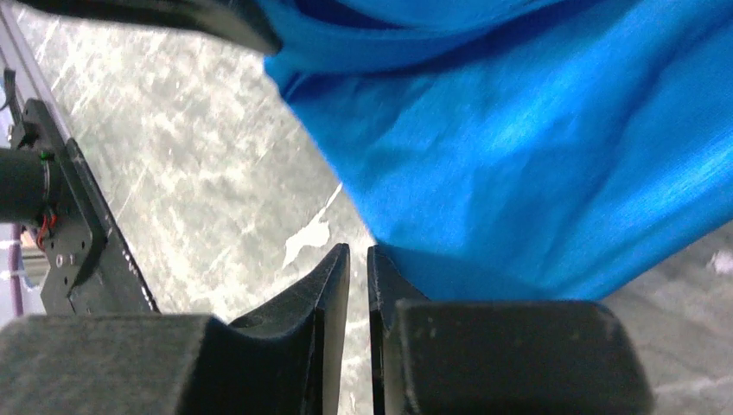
[request] I need to line up with the cloth seen at (518, 123). How far sideways, in centimeters?
[reply] right by 5.6 centimetres
[request] How much more forward travel do the fingers need to be level with the cloth seen at (518, 123), in centimeters?
[reply] 2.4 centimetres
